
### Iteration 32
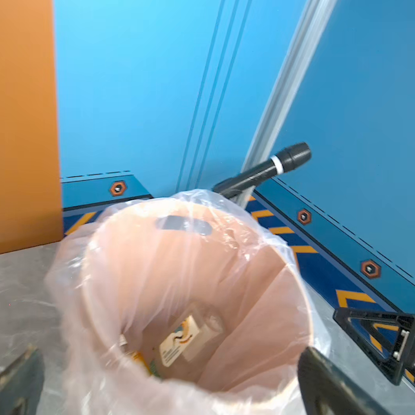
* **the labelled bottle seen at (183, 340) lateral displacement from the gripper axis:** Right 2.0 cm

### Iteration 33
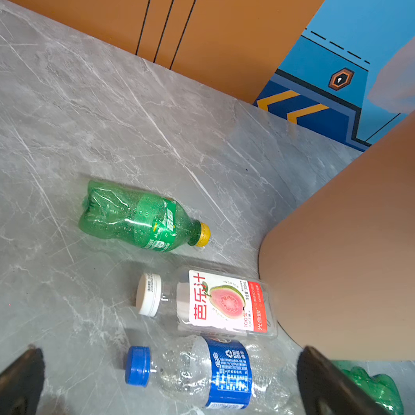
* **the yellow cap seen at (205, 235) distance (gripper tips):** 25.0 cm
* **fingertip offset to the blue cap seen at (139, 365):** Left 2.7 cm, down 13.1 cm, forward 9.1 cm
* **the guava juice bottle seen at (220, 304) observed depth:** 27.9 cm
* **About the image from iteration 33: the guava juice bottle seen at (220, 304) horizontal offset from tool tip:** Right 5.5 cm
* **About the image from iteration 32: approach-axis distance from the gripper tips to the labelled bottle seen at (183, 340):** 18.9 cm
